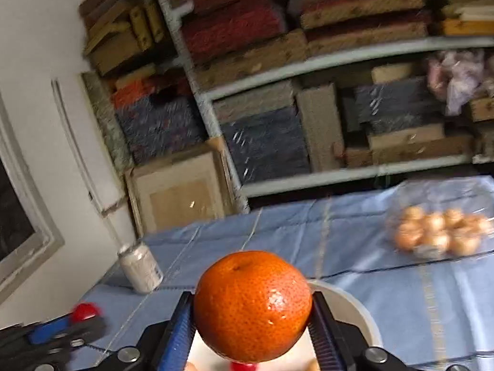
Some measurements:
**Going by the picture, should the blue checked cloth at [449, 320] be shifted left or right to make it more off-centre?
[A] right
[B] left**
[A] right

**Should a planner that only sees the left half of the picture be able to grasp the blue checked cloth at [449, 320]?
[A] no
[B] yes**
[A] no

